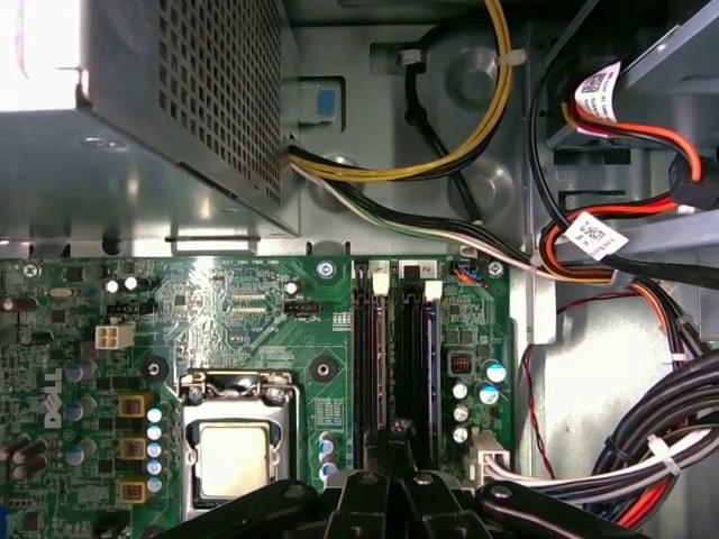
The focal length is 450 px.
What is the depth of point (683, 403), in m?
0.134
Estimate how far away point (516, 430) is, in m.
0.192
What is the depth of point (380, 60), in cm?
20.4
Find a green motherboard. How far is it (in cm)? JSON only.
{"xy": [118, 348], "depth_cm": 18.7}
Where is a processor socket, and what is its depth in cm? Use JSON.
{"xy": [240, 414], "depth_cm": 18.7}
